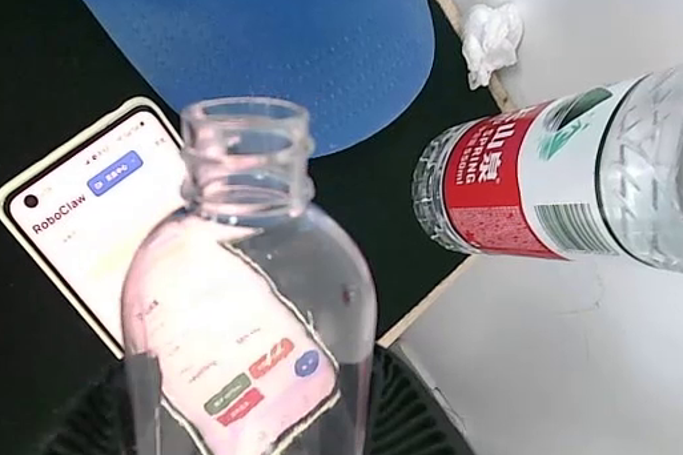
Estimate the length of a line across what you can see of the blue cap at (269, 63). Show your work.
Physical size ≈ 12.7 cm
Edge pixels: (132, 63), (432, 63)
Size in pixels = 432 − 132 = 300 px
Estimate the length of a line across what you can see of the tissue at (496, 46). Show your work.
Physical size ≈ 2.5 cm
Edge pixels: (462, 46), (517, 46)
Size in pixels = 517 − 462 = 55 px
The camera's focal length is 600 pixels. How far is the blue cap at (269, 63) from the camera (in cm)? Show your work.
Depth = focal length × physical size / size in pixels = 600 × 12.7 / 300 = 25.4 cm
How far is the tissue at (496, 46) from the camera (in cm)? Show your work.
Depth = focal length × physical size / size in pixels = 600 × 2.5 / 55 = 27.3 cm
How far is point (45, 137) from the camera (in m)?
0.237
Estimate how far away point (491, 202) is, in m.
0.233
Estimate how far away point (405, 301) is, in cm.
30.0
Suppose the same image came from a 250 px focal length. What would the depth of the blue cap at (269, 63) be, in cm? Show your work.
Depth = focal length × physical size / size in pixels = 250 × 12.7 / 300 = 10.6 cm
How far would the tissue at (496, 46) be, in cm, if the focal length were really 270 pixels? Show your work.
Depth = focal length × physical size / size in pixels = 270 × 2.5 / 55 = 12.3 cm
